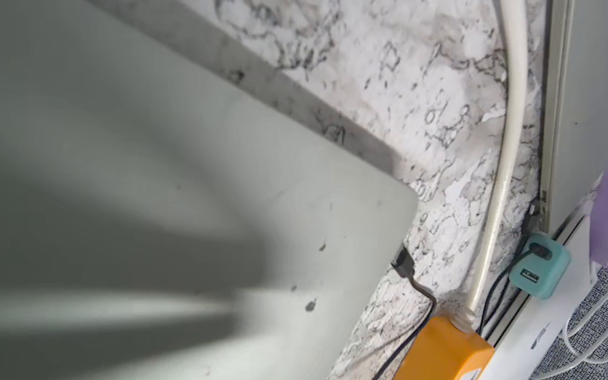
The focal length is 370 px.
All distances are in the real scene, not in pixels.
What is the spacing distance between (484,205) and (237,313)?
0.494 ft

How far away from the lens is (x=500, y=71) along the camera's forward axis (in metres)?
0.148

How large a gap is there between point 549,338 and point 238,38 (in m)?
0.544

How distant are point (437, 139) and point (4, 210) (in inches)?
5.07

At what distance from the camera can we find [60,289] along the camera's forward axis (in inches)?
2.72

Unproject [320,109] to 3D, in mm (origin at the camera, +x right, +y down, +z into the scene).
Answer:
(5, -20, 103)

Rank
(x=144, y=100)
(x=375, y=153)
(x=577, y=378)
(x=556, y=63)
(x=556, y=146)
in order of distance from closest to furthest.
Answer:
(x=144, y=100) < (x=375, y=153) < (x=556, y=63) < (x=556, y=146) < (x=577, y=378)

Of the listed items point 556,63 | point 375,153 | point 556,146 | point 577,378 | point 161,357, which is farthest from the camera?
point 577,378

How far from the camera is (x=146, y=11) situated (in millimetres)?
72

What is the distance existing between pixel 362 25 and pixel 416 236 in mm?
94

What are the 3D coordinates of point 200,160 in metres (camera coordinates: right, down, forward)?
(-0.020, -0.005, 0.075)

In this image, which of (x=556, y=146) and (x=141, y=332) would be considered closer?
(x=141, y=332)

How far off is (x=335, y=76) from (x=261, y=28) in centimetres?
2.5

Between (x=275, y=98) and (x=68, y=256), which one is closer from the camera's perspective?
(x=68, y=256)

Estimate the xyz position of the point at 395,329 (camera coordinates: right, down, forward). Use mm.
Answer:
(50, 71, 190)

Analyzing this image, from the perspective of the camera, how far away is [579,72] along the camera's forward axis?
0.163 m

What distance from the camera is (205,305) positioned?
0.089 metres

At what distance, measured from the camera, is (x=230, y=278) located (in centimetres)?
9.0

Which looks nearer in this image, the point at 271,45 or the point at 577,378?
the point at 271,45

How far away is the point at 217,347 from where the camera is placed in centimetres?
9.7

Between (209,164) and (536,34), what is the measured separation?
15.1 centimetres

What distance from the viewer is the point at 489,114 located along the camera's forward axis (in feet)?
0.513

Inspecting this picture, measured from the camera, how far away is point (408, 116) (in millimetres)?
125
